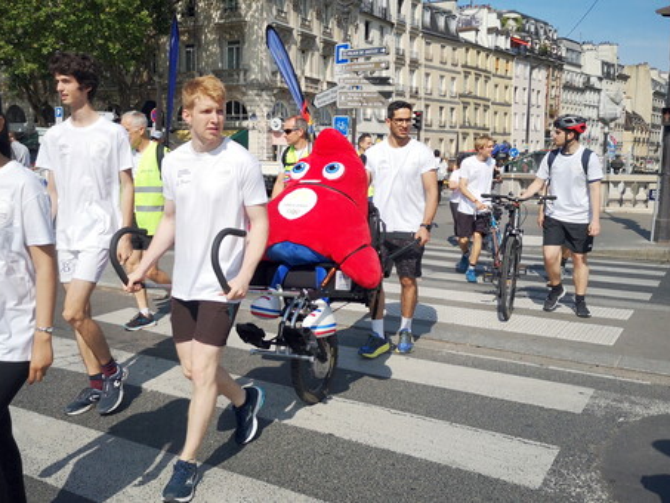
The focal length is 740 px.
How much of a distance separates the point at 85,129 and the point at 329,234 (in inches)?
61.0

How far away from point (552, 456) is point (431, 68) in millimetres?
66931

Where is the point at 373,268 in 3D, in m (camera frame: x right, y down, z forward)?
(0.22, 0.10, 4.32)

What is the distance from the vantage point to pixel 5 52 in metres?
35.3

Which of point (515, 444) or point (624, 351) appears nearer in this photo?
point (515, 444)

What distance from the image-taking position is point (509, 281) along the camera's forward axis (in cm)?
743

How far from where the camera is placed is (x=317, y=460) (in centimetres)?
378

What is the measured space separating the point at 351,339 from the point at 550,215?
2.58 meters

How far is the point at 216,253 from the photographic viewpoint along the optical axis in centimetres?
319

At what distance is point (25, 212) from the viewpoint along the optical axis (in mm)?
2618

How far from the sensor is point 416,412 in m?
4.59

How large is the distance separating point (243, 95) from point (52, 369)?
42.0 meters

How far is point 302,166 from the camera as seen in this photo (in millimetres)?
4539

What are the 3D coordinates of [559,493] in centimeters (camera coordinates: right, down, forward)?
(105, 113, 351)

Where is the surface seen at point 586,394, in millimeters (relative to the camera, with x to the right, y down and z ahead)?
(1684, 958, 5038)

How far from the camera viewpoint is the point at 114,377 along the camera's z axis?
14.8ft

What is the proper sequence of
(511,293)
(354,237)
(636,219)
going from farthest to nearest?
(636,219)
(511,293)
(354,237)

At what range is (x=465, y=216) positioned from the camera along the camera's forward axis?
33.6ft

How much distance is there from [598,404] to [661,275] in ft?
22.7

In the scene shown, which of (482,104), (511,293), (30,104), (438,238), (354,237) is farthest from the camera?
(482,104)

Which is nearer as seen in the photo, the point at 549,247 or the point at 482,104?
the point at 549,247

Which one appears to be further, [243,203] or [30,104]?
[30,104]

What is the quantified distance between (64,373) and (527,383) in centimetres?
328
